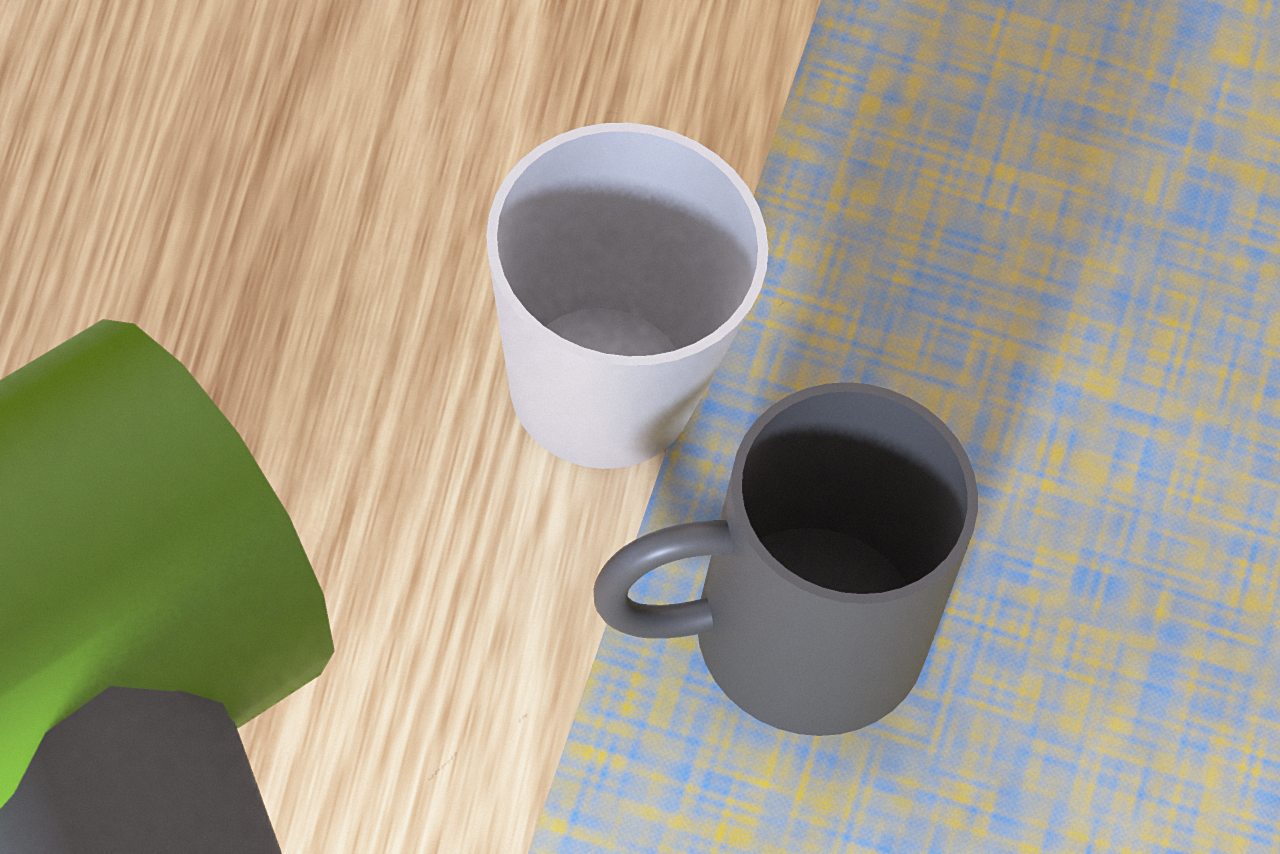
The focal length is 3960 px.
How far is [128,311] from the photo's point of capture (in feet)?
4.017

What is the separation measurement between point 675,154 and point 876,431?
103 millimetres

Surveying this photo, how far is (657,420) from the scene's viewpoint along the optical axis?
1180mm

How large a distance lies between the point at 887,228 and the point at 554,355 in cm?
16.7

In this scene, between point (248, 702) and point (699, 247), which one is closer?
point (248, 702)

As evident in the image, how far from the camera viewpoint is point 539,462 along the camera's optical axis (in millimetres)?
1213

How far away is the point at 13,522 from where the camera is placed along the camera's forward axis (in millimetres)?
628

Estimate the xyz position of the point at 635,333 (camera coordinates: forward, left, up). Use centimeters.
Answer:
(123.2, 0.1, 2.9)

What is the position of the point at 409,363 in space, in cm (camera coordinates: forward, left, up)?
(122.5, 7.1, 2.0)

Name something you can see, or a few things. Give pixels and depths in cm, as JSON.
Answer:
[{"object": "mug", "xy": [833, 525], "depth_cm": 120.2}]

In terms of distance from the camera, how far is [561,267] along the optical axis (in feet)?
3.976

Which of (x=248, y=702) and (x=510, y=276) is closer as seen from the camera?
(x=248, y=702)

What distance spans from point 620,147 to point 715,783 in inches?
7.49

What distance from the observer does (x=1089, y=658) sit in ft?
3.929

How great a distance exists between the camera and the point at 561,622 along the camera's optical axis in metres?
1.188

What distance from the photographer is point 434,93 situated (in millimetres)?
1273

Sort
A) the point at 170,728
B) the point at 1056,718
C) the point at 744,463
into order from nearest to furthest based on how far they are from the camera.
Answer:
the point at 170,728, the point at 744,463, the point at 1056,718

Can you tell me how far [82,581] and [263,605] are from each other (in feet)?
0.103
